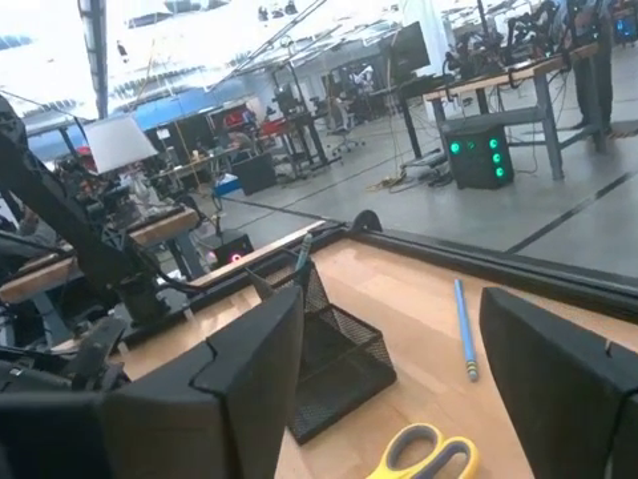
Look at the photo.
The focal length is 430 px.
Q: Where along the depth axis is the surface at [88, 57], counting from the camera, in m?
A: Its depth is about 4.319 m.
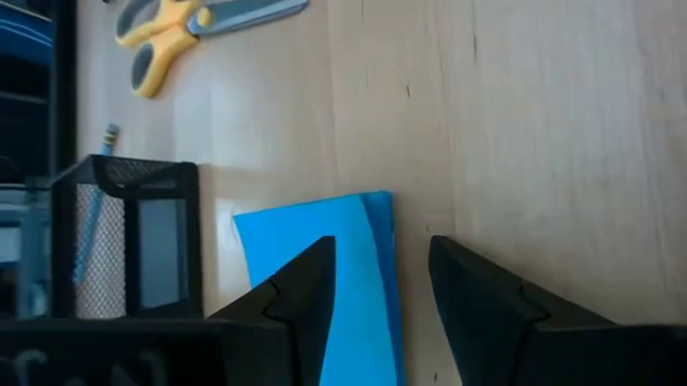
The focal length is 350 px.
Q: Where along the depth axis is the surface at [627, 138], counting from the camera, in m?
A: Its depth is about 0.080 m.
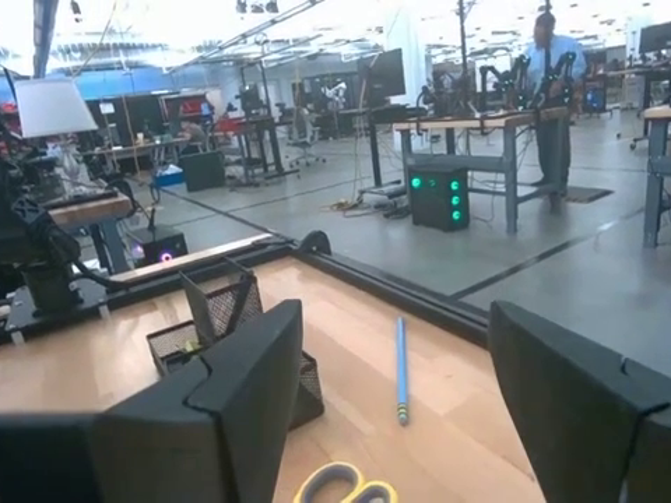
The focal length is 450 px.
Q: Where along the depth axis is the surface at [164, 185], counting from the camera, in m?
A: Its depth is about 5.188 m.
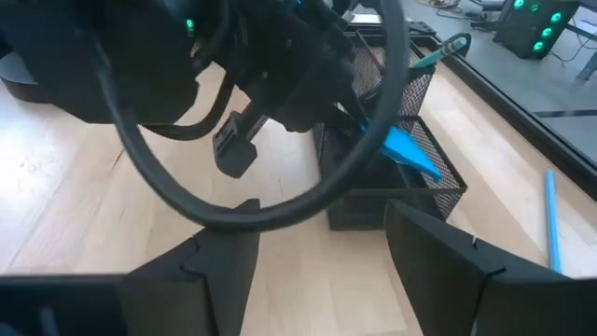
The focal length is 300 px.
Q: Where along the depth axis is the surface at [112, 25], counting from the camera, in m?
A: Its depth is about 0.107 m.
